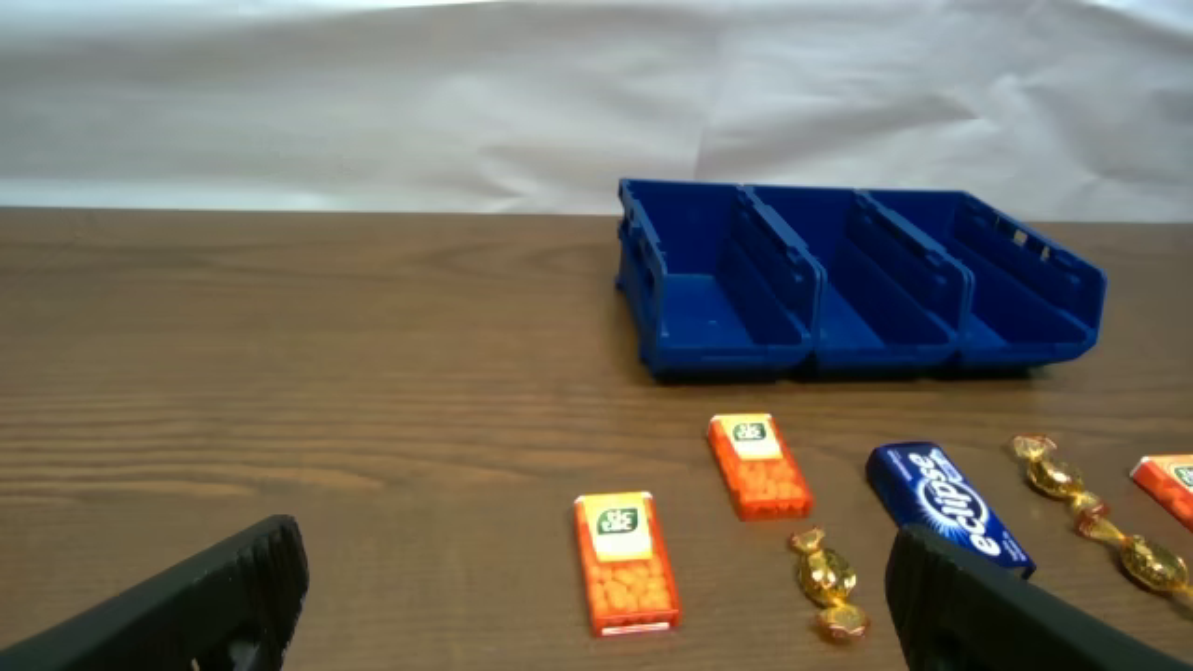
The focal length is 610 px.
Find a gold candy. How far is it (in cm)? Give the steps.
Pixel: (826, 575)
Opposite edges: (805, 595), (854, 573)
Size in pixels = √((854 − 805)² + (595 − 573)²) = 54 px
Actual size ≈ 2.5 cm
Depth = focal length × actual size ÷ size in pixels = 610 × 2.5 ÷ 54 = 28.2 cm
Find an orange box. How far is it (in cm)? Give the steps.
Pixel: (619, 534)
Opposite edges: (616, 494), (637, 631)
Size in pixels = √((637 − 616)² + (631 − 494)²) = 139 px
Actual size ≈ 6.1 cm
Depth = focal length × actual size ÷ size in pixels = 610 × 6.1 ÷ 139 = 26.8 cm
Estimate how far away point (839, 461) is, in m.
0.341
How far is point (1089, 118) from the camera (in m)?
0.620
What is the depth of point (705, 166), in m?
0.595
